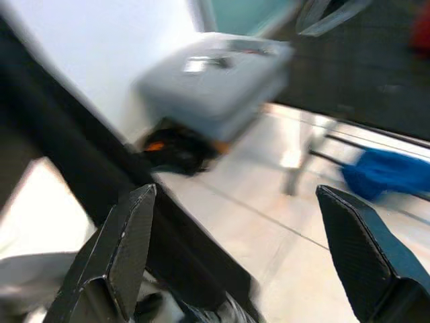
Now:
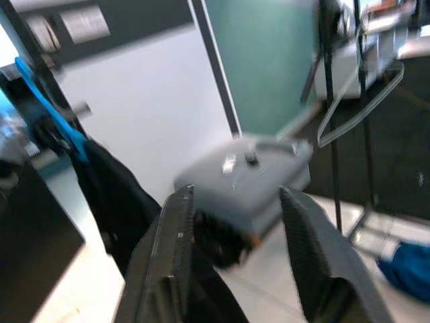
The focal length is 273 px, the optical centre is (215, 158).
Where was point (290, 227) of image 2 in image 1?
on the gripper
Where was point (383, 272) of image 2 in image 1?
[343, 176]
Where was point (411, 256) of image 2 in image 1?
[370, 162]
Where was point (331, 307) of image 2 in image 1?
on the gripper
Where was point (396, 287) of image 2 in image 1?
[351, 189]
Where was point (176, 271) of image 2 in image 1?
on the gripper
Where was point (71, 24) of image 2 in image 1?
out of view
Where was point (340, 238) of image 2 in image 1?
on the gripper
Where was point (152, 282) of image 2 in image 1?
on the gripper
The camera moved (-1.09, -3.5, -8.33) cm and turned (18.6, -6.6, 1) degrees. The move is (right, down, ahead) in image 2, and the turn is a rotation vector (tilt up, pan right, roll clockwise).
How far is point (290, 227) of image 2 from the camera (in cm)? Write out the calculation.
Match in image 1: it moves with the camera, so can't triangulate
Estimated depth ≈ 9.2 cm
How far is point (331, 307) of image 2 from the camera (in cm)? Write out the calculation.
Match in image 1: it moves with the camera, so can't triangulate
Estimated depth ≈ 6.8 cm
